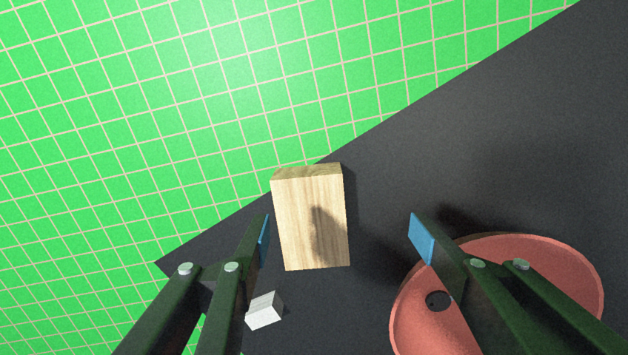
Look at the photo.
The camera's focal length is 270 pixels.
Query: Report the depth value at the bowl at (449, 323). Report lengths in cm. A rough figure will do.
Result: Approximately 26 cm.
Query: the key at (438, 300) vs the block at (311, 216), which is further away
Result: the key
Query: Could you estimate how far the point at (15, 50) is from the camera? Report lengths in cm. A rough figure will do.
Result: 19 cm.
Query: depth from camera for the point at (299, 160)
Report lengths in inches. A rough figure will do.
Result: 9 in.
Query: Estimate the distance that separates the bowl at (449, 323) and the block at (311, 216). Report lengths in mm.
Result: I'd say 182 mm.
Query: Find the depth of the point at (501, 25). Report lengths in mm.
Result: It's about 182 mm away.
